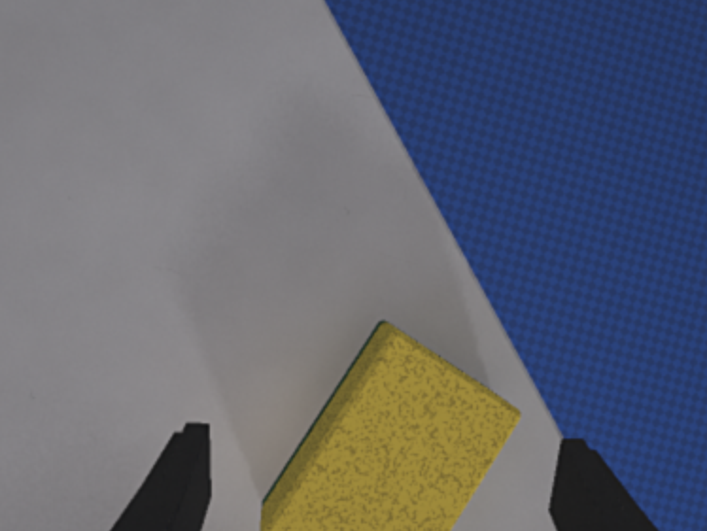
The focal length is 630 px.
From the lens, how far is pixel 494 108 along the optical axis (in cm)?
106.8

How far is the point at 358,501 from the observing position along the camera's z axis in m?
0.233

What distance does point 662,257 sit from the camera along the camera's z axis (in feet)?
3.649

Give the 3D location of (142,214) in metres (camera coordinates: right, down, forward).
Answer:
(-0.085, -0.021, 0.254)

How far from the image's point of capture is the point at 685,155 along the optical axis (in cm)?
111.0

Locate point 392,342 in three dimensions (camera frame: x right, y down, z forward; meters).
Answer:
(0.014, 0.028, 0.233)

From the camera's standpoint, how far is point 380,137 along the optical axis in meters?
0.264

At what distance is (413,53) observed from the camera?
1.049m

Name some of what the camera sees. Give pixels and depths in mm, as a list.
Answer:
- sponge (384,471): 234 mm

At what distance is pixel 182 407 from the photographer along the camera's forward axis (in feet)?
0.850

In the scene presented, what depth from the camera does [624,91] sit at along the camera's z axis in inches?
43.05
